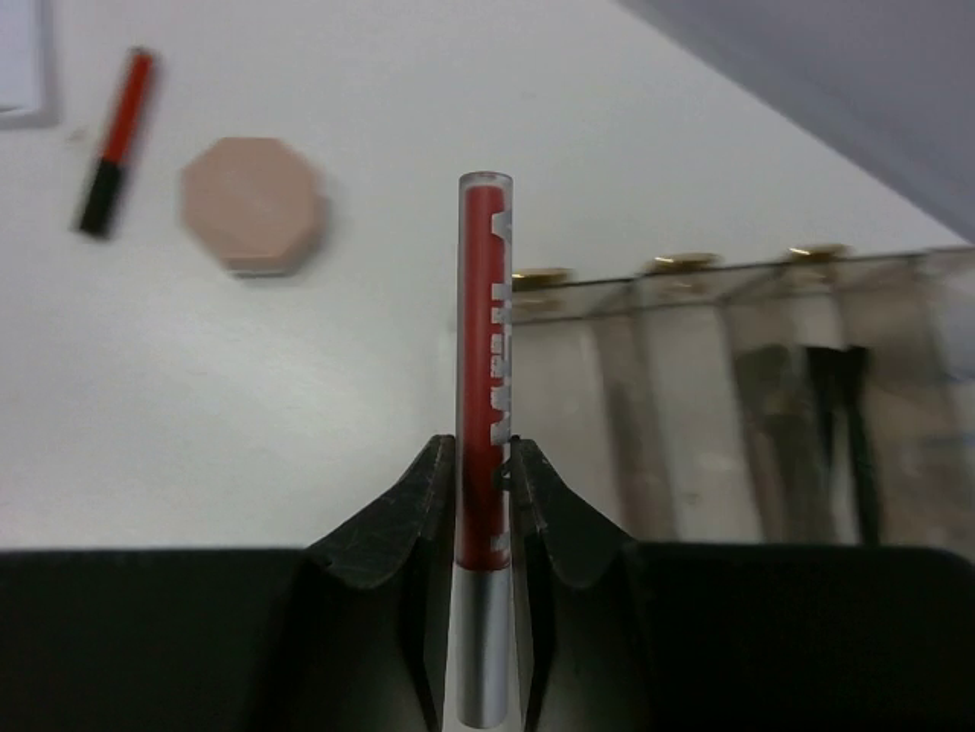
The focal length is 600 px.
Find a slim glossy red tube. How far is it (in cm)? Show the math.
Pixel: (485, 305)
Edges: (457, 450), (508, 450)
Size in the image = 508 - 457 = 51 px
Actual size ~ 1.1 cm
Depth = focal length * actual size / size in the image = 600 * 1.1 / 51 = 12.9 cm
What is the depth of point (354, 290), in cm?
31.2
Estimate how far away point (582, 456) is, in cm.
31.7
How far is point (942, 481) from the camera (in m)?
0.318
